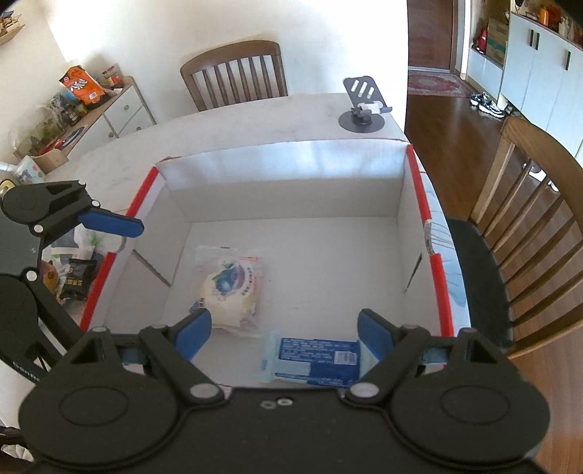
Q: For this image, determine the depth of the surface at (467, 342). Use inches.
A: Somewhere near 2.8 in.
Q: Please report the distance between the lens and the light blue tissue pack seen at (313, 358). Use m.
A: 0.222 m or so.
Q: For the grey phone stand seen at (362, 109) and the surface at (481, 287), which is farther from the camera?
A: The surface at (481, 287) sits farther back.
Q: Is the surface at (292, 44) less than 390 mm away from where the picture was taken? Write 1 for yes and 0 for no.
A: 0
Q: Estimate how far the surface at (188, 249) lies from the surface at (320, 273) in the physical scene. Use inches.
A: Looks like 6.8 in.
